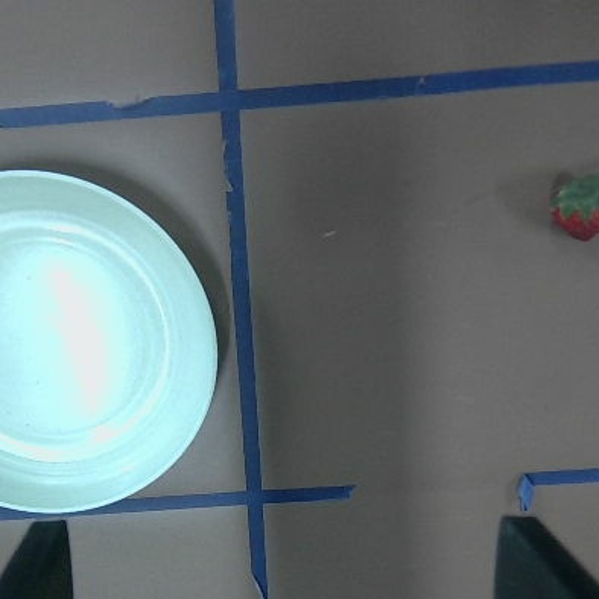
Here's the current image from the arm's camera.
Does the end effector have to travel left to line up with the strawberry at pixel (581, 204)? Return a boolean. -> False
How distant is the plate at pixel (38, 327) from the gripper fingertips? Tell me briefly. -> 11.0 inches from the fingertips.
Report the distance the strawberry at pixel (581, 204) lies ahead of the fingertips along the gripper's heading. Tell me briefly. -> The strawberry at pixel (581, 204) is 8.9 inches ahead.
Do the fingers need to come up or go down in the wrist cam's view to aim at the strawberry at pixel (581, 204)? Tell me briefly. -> Nudge it up.
